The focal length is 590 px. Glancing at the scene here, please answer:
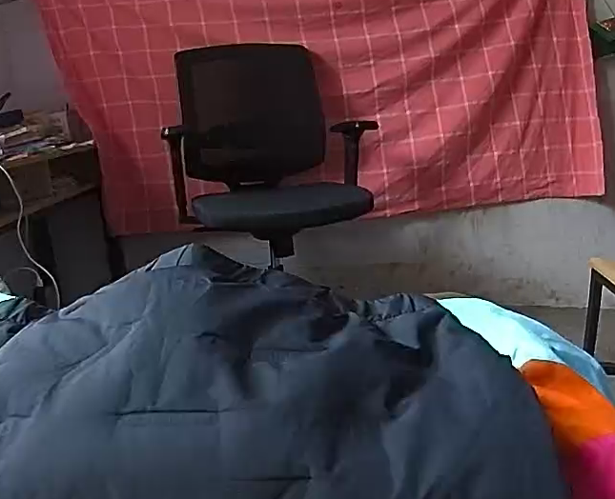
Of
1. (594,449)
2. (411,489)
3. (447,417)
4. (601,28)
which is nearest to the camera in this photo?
(411,489)

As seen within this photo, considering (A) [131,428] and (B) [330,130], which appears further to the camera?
(B) [330,130]

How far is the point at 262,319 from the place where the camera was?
0.408 m

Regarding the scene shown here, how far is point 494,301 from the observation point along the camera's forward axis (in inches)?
85.62

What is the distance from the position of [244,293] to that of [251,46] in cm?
163.3

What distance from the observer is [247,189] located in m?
1.855

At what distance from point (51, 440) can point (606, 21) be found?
2.272 m

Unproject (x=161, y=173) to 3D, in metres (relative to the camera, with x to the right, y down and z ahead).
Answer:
(-0.493, -0.280, 2.004)

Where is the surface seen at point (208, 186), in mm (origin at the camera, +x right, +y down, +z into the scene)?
(-324, -221, 1961)

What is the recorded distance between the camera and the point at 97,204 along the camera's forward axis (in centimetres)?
207.9

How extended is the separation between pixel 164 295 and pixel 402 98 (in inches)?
68.86

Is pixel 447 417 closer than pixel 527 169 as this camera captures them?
Yes

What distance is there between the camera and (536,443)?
13.01 inches

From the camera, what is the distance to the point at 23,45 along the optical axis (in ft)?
6.346

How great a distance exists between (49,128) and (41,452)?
1.769 m

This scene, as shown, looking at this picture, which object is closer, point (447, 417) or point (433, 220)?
point (447, 417)

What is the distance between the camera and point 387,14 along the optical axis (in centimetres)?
192.9

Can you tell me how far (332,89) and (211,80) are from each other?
41.5 cm

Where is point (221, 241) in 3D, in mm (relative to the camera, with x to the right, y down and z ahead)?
(-306, -32, 2113)

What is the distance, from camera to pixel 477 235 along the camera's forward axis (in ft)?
6.980

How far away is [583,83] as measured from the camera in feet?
6.407

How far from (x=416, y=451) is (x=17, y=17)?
86.50 inches

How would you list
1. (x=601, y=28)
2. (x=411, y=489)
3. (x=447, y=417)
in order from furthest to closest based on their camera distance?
(x=601, y=28) → (x=447, y=417) → (x=411, y=489)
